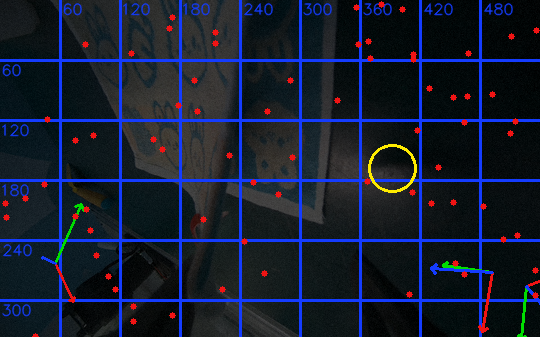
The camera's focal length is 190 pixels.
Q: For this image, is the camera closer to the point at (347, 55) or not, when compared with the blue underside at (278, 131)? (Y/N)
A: Y
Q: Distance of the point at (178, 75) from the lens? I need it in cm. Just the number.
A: 15.2
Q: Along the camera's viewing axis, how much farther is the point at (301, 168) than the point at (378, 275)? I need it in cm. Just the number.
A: 6.3
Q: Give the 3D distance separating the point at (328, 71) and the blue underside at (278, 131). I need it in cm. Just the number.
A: 4.9
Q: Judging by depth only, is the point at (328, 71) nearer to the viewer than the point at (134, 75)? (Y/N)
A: Y
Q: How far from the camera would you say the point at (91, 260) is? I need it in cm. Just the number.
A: 64.6
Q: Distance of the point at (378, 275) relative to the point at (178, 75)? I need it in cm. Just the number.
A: 17.6
